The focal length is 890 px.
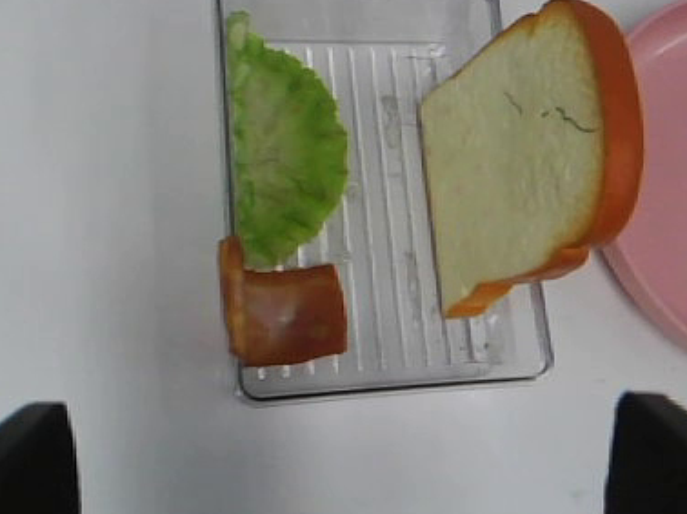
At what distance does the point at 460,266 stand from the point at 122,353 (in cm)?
15.2

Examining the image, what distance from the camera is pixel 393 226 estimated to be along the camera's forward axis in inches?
16.80

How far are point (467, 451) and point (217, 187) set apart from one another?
0.166m

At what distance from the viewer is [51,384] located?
1.225 ft

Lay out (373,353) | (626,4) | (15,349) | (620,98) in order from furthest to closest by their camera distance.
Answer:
(626,4), (373,353), (15,349), (620,98)

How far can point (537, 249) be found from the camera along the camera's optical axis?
0.344 m

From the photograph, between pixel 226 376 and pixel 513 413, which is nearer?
pixel 226 376

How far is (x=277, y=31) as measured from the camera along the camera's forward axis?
43.2cm

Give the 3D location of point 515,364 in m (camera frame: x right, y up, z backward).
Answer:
(0.081, -0.050, -0.425)

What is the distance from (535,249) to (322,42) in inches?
6.54

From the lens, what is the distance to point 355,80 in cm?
44.3

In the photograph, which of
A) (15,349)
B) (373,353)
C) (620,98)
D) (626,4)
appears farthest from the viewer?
(626,4)

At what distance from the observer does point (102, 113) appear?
1.340 feet

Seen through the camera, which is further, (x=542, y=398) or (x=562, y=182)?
(x=542, y=398)

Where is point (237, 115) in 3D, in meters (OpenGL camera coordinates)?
(-0.049, 0.065, -0.407)

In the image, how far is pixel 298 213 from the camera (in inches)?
16.22

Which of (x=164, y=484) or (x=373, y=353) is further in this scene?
(x=373, y=353)

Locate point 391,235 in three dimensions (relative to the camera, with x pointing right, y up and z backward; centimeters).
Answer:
(2.3, 1.0, -42.5)

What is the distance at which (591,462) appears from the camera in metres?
0.422

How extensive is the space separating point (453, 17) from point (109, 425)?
0.247m

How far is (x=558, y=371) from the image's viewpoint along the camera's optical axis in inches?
16.91

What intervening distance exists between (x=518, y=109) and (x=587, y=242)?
65 mm

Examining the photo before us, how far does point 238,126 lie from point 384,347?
4.77 inches
